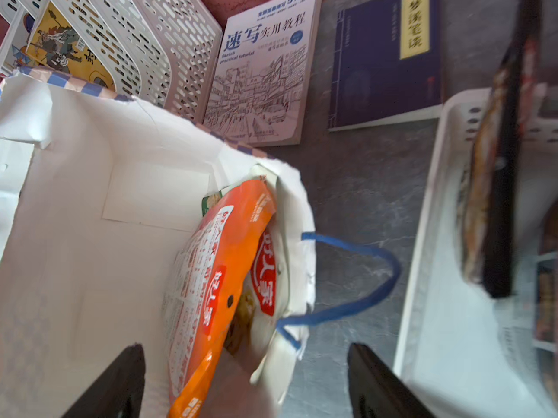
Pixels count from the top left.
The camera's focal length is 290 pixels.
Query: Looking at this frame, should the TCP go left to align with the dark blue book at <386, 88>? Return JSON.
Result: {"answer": false}
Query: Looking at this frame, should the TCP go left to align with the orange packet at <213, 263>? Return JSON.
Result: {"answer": true}
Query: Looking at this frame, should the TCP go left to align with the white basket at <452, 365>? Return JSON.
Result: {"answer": false}
